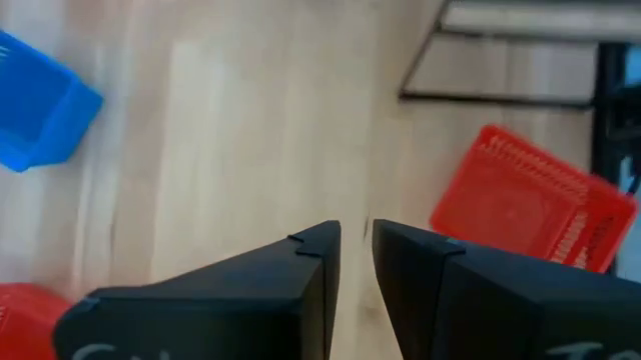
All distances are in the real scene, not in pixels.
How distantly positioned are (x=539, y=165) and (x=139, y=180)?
431 millimetres

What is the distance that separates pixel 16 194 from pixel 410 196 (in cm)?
43.1

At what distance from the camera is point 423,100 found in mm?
359

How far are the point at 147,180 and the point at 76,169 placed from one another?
0.267 feet

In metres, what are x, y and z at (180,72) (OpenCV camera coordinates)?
(-0.161, -0.127, 0.365)

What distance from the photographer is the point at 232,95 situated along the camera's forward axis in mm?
362

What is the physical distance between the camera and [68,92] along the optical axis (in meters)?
0.33

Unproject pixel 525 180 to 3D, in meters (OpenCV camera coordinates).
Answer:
(0.219, -0.004, 0.348)

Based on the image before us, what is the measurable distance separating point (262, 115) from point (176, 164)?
0.357 ft

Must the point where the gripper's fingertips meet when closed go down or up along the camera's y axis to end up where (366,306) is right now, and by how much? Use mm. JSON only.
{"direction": "down", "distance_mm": 110}

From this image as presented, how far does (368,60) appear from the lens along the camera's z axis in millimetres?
364

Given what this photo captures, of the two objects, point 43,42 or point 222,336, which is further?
point 43,42

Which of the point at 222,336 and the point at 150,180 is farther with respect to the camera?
the point at 150,180

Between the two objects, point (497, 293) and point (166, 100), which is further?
point (166, 100)

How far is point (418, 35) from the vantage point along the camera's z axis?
0.37 metres

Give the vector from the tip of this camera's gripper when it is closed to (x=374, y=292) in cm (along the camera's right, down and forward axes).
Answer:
(4.4, 9.5, 23.2)

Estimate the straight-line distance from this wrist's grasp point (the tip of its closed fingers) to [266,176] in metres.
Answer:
0.26

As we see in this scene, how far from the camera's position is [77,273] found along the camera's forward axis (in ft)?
1.13

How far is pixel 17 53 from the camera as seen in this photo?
1.099 ft

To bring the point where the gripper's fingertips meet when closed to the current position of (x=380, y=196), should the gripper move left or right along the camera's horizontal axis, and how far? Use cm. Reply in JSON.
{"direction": "right", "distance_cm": 5.1}

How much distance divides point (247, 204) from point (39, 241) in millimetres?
230

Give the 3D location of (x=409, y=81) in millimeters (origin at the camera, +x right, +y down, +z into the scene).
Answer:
(96, -115, 361)

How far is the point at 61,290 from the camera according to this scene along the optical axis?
343 mm

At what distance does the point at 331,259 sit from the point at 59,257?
40.1 centimetres

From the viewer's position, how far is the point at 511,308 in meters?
0.04
